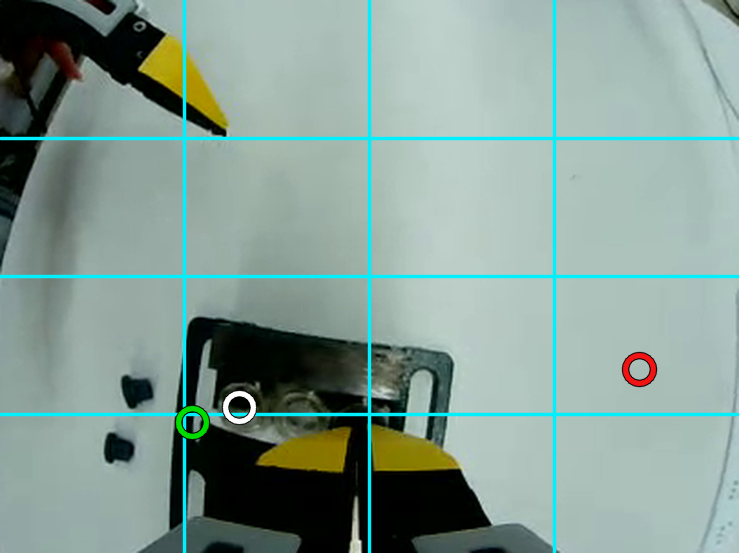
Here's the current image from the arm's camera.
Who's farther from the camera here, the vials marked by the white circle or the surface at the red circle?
The surface at the red circle

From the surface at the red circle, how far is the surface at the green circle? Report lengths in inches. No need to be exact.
10 inches

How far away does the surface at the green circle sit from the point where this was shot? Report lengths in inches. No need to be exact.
7 inches

